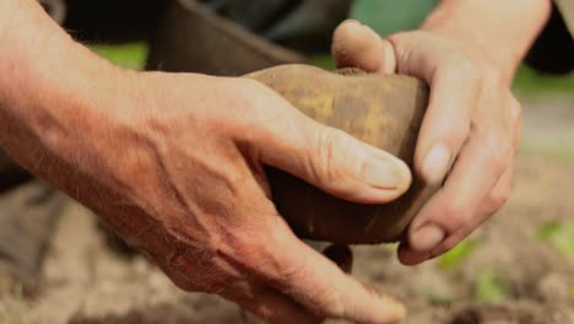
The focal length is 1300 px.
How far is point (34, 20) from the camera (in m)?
0.560
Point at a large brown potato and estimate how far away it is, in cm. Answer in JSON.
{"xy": [368, 124], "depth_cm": 54.1}
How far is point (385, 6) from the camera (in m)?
0.773
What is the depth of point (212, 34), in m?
0.788
